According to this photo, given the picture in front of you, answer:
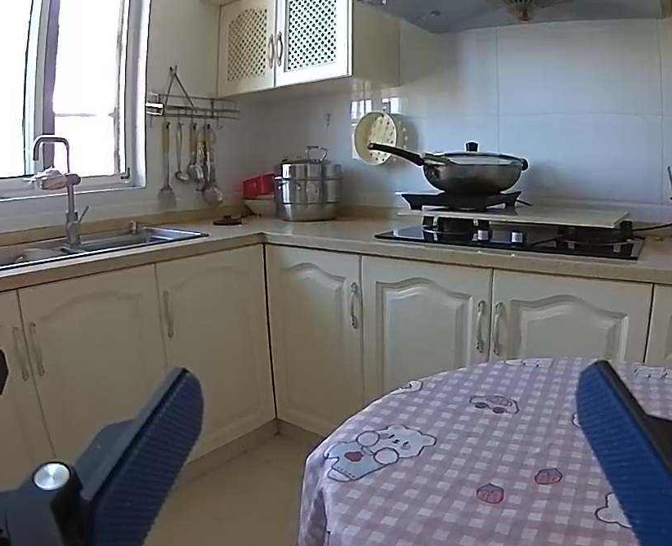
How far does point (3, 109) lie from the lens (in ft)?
5.051

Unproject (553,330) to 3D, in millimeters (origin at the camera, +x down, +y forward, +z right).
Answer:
(149, 1157, 530)

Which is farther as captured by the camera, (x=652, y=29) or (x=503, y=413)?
(x=652, y=29)

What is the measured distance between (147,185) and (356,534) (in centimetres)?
184.6

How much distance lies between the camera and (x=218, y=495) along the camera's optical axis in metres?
1.490

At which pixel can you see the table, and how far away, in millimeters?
(547, 538), 362 millimeters

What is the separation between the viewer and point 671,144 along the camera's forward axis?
4.369ft

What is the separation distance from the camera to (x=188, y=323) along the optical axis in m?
1.505

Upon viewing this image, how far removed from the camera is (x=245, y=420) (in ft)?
5.728

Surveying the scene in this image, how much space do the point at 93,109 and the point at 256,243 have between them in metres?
0.980

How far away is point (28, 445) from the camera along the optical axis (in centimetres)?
110.6

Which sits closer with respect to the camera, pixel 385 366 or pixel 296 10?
pixel 385 366

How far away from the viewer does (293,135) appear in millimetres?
2304

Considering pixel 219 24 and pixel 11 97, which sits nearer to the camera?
pixel 11 97

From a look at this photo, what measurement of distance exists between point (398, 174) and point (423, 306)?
79.6cm

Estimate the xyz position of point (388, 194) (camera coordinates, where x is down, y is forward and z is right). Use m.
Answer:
(-0.324, 2.050, 0.215)

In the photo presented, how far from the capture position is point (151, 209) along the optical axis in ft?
6.536

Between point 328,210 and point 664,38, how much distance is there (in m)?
1.434
